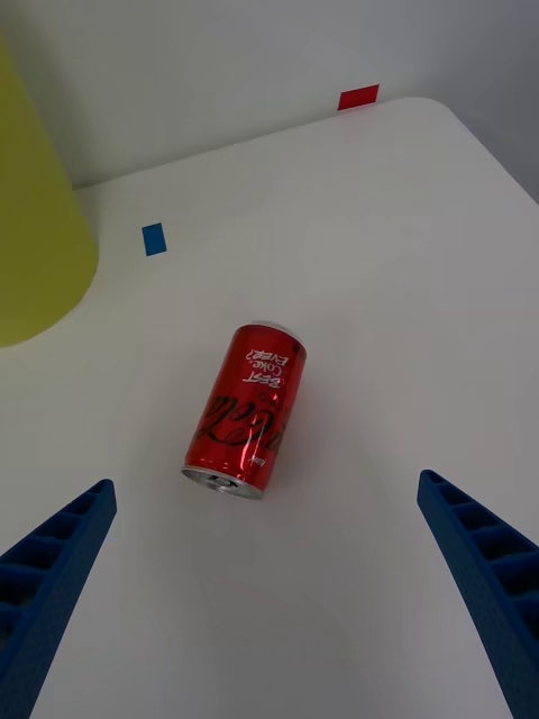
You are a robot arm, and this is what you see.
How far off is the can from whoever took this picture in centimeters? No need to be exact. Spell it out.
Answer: Twenty-five centimetres
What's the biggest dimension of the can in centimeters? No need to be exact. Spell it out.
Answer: Eleven centimetres
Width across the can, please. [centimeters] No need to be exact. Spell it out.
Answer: Five centimetres
